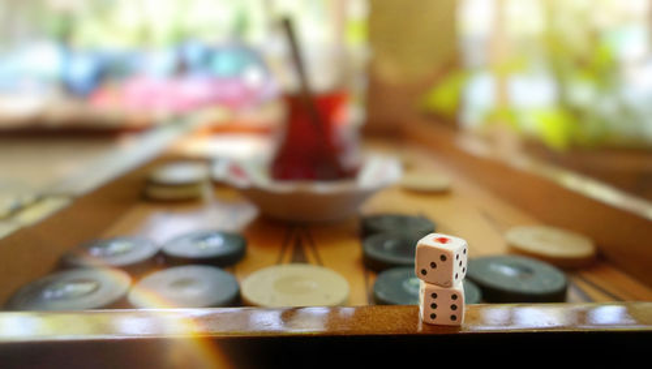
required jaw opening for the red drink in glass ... 0.048 metres
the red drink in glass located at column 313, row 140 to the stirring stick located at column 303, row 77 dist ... 0.035 metres
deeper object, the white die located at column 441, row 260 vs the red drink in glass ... The red drink in glass
